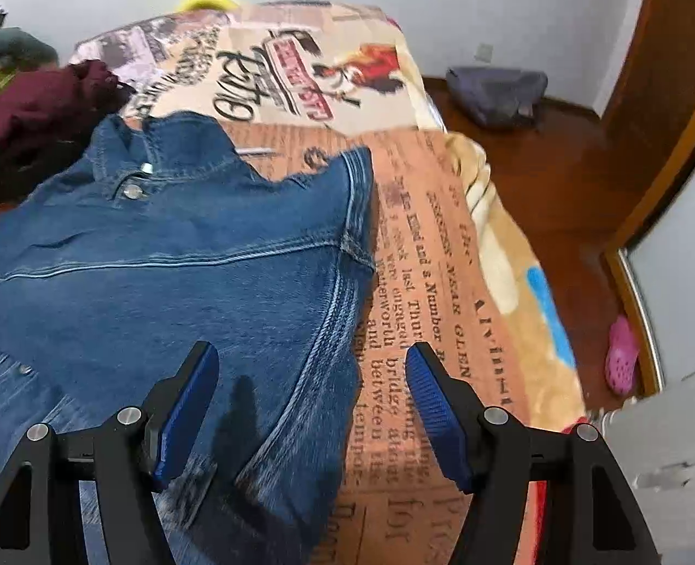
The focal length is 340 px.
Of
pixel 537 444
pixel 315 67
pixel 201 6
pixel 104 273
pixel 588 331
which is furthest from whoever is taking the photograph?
pixel 201 6

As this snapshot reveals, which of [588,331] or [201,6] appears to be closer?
[588,331]

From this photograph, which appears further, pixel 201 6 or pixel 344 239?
pixel 201 6

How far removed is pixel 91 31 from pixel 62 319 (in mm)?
1668

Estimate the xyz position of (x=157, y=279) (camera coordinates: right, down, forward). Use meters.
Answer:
(-0.116, -0.001, 0.185)

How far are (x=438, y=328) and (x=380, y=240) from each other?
0.07 metres

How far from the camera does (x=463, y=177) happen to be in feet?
1.07

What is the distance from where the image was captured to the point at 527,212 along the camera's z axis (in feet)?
3.45

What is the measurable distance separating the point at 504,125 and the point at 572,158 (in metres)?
0.40

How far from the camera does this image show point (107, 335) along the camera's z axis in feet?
0.54

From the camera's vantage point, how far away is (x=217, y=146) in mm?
319

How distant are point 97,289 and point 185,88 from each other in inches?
14.48

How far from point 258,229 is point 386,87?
41.4 cm

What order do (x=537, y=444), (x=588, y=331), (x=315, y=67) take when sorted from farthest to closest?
(x=588, y=331) → (x=315, y=67) → (x=537, y=444)

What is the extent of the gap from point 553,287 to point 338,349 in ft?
3.25

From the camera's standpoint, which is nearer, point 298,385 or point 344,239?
point 298,385

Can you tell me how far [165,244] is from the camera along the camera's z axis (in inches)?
8.46

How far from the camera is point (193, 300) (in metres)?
0.17

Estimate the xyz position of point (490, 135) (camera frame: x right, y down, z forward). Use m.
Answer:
(0.624, -0.607, 1.249)

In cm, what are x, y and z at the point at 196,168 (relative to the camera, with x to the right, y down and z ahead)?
(-15.2, -11.6, 30.4)

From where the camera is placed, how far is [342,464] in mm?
137

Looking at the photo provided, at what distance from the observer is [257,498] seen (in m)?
0.11

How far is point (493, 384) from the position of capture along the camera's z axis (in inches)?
7.53
